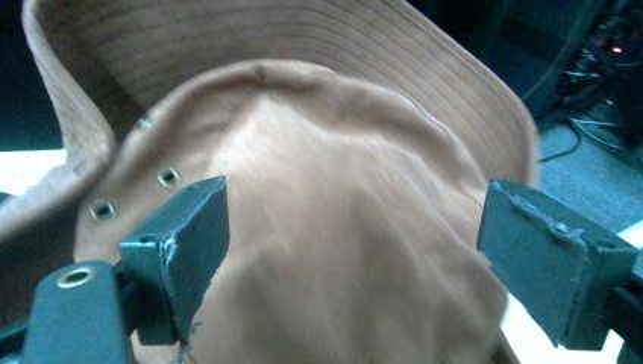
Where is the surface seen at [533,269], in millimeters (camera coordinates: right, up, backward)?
(50, -21, -77)

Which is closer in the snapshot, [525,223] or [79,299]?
[79,299]

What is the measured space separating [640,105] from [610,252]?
6.691 feet

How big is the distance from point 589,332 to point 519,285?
0.02 m

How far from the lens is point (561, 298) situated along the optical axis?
0.228ft

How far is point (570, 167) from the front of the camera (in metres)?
1.47

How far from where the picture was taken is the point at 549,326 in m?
0.07

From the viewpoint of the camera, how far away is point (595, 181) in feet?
4.65

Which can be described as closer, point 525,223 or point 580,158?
point 525,223

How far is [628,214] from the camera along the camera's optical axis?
4.249 feet

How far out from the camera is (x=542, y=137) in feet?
5.28

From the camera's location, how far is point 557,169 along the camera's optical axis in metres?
1.46

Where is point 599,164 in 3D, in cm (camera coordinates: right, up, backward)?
(126.8, 7.8, -148.7)

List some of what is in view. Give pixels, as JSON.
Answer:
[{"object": "crown", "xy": [341, 228]}]

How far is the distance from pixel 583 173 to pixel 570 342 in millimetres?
1771

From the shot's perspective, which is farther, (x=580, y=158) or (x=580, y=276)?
(x=580, y=158)

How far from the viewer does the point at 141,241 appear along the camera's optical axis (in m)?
0.07

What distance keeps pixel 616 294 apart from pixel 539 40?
1313 mm
